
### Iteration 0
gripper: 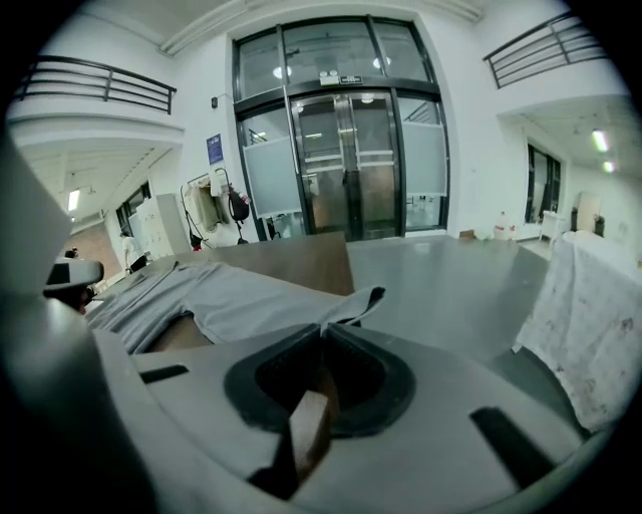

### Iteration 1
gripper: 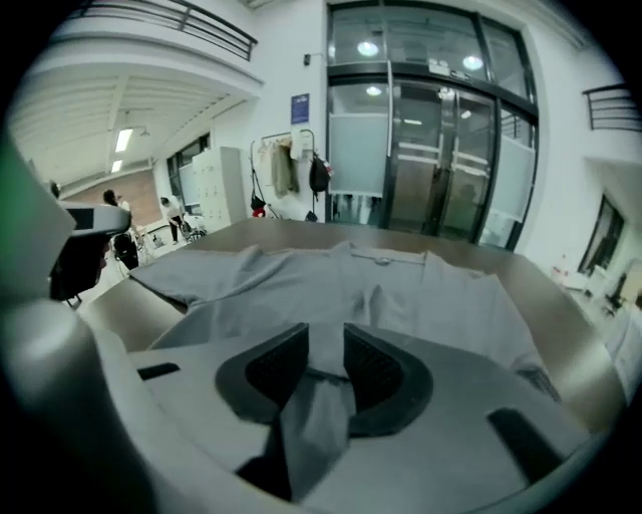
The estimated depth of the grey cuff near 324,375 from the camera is 0.1 metres.
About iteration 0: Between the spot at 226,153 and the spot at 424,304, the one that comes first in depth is the spot at 424,304.
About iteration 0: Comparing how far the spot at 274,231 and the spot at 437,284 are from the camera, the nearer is the spot at 437,284.
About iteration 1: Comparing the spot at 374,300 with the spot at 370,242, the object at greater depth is the spot at 370,242.
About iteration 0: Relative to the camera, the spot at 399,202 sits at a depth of 2.3 metres.
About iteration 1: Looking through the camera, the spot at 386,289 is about 0.2 metres away.
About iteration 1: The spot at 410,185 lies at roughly 1.9 metres from the camera.
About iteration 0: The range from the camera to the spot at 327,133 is 1.9 metres.
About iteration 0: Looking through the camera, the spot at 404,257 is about 1.9 metres away.
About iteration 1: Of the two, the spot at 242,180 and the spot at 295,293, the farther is the spot at 242,180.
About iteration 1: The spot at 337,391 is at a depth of 0.1 metres.
